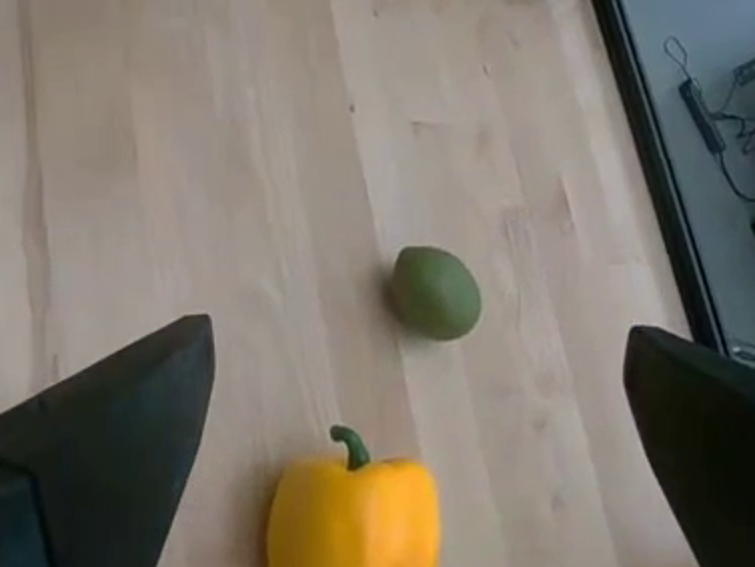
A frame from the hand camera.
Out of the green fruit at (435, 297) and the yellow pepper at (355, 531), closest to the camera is the yellow pepper.
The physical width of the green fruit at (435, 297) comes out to 0.054 m.
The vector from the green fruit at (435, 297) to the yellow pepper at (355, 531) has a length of 0.139 m.
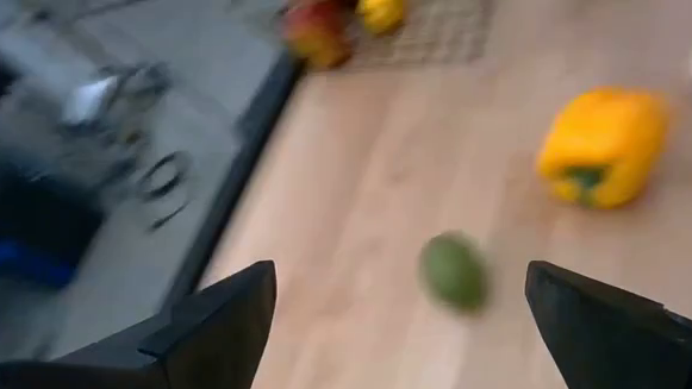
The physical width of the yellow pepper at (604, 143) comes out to 0.069 m.
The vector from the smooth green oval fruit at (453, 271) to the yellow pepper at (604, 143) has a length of 0.130 m.
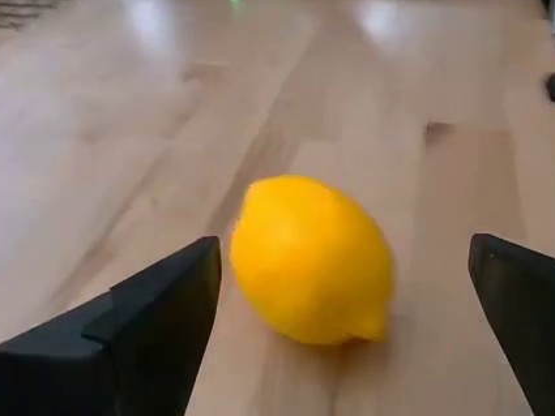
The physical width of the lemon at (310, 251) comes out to 0.055 m.
